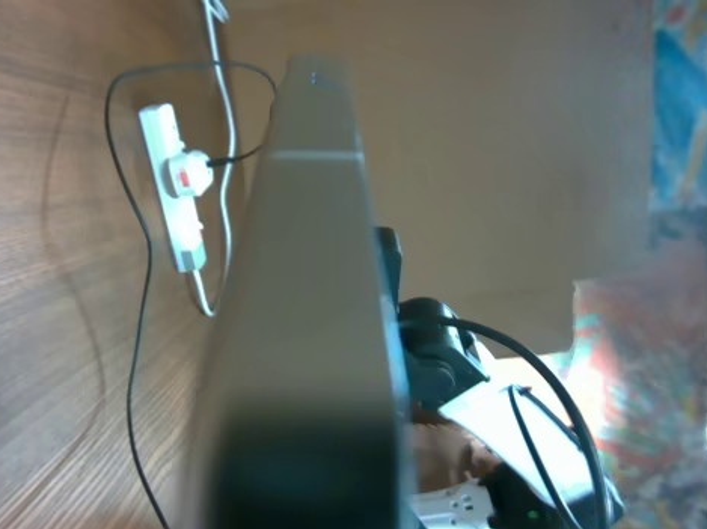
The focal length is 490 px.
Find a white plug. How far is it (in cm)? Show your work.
Pixel: (181, 171)
Endpoints: (165, 104), (204, 264)
Size in pixels = √((204 - 165)² + (264 - 104)²) = 165 px
True size ≈ 20.4 cm
Depth = focal length × true size / size in pixels = 490 × 20.4 / 165 = 60.6 cm
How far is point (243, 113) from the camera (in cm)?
94.2
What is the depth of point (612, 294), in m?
2.432
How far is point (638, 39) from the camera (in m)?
0.890
